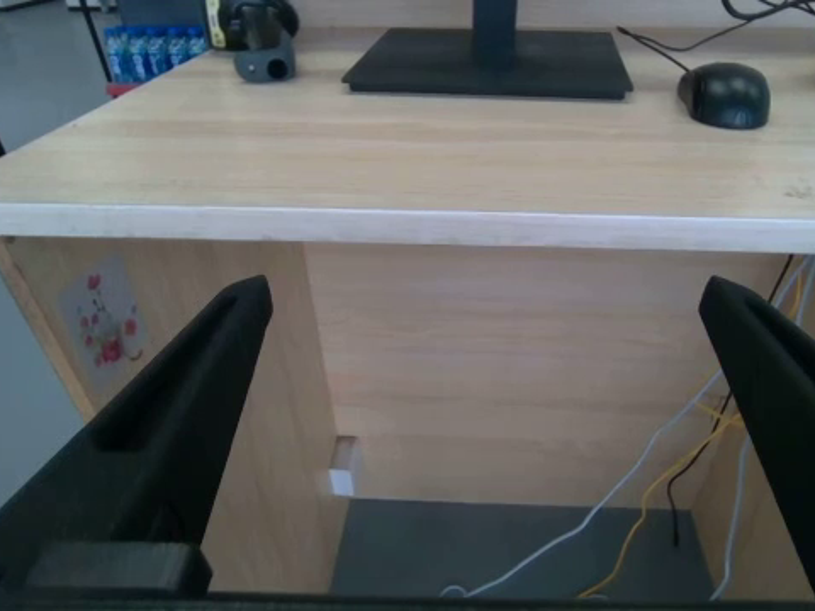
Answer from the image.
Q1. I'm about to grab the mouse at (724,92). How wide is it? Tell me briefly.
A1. About 6 cm, judging by the image.

